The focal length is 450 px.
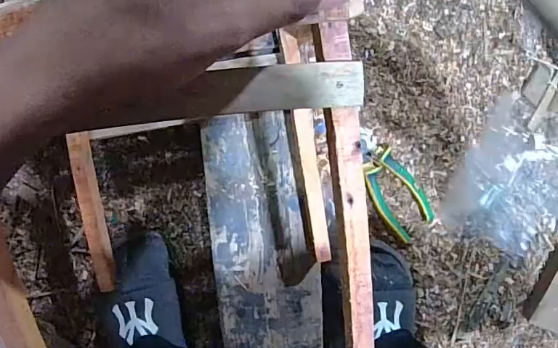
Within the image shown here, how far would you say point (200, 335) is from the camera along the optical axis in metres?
0.523

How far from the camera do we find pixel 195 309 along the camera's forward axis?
0.523 meters

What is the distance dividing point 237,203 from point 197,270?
12.4 centimetres

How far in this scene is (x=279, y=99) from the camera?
20.7 cm

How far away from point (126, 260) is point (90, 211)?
0.128m

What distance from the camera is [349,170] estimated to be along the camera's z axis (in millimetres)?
228

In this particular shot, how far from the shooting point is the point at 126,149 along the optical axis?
50.5 centimetres

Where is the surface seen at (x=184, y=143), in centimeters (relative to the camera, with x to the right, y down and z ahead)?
(-11.0, -3.7, 51.4)

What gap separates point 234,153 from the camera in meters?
0.446

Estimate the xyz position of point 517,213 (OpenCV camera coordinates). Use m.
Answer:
(0.319, 0.047, 0.533)

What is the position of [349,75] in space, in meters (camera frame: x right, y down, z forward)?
(0.033, -0.047, 0.207)

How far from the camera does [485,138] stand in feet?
1.739

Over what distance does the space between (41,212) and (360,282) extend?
42.5 centimetres

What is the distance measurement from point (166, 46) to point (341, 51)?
0.324 ft

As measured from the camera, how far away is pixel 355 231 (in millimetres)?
238

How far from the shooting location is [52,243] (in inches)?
19.85
